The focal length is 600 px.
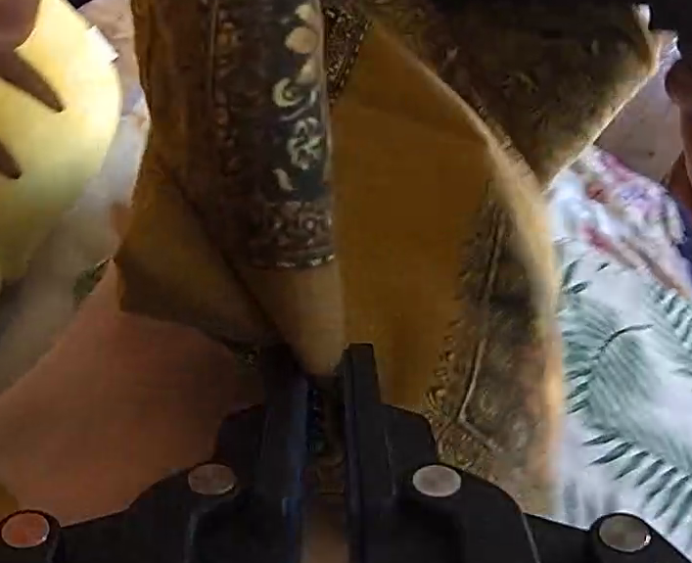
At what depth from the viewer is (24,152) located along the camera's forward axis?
1.160 feet

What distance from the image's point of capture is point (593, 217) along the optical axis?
3.639 ft

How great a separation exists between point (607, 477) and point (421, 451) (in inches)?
7.04

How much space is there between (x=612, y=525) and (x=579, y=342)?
0.24m

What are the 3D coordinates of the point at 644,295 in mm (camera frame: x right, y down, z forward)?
(196, 13, 366)

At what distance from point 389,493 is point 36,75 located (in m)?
0.39

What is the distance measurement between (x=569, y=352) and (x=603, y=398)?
29 millimetres

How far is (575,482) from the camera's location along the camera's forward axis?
220 mm

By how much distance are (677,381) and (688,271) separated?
999mm

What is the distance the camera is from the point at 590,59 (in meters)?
0.17

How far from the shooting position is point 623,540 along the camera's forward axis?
0.07 metres

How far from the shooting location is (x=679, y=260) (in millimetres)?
1166

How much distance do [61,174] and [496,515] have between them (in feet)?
1.33

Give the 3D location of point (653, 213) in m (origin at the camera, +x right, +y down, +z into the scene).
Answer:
(0.720, -0.143, 1.286)

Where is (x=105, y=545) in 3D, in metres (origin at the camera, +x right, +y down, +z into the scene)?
(-0.031, 0.035, 0.070)

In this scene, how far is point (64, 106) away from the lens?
38.2 centimetres

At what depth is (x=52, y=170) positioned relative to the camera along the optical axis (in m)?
0.38

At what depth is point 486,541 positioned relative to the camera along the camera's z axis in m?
0.07
